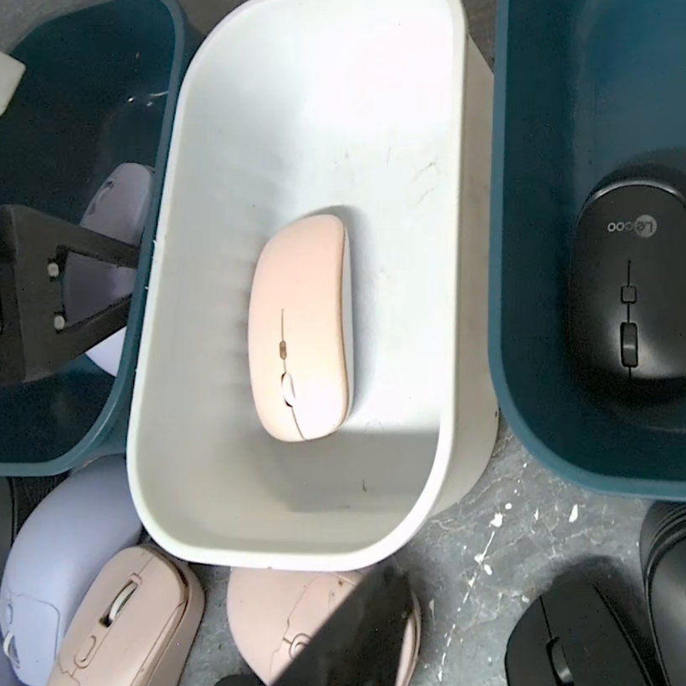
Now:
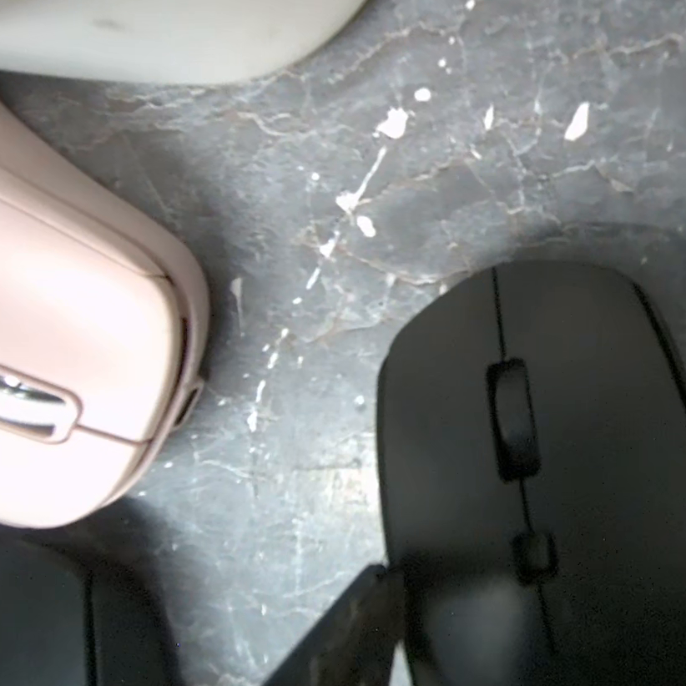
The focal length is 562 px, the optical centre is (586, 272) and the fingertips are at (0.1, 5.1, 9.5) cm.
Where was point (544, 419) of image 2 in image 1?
[572, 661]
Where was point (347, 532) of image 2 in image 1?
out of view
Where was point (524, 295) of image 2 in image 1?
[555, 603]
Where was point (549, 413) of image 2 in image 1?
[573, 658]
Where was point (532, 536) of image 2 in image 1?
out of view
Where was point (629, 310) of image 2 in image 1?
[599, 605]
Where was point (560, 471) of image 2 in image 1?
[581, 683]
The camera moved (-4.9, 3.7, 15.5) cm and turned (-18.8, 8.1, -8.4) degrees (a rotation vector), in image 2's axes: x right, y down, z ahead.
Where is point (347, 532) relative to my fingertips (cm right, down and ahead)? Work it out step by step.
Match in image 1: out of view, so can't triangulate
Depth by eye ≈ 11.9 cm
Right of the camera ≈ -5.0 cm
Down from the camera ≈ 5.1 cm
Offset = (right, down, depth) − fingertips = (-5.0, 5.1, 11.9) − (0.1, 5.1, 9.5) = (-5.1, 0.0, 2.4) cm
Between the fingers? no
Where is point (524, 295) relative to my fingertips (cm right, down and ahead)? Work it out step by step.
Match in image 1: (555, 603)
Lens distortion: small, but non-square pixels can throw off triangulation
Depth by eye ≈ 9.6 cm
Right of the camera = (x − centre x) × depth / focal length = (524 − 586) × 9.6 / 562 = -1.1 cm
Down from the camera = (y − centre y) × depth / focal length = (295 − 272) × 9.6 / 562 = 0.4 cm
Offset = (right, down, depth) − fingertips = (-1.1, 0.4, 9.6) − (0.1, 5.1, 9.5) = (-1.2, -4.7, 0.1) cm
Between the fingers? no
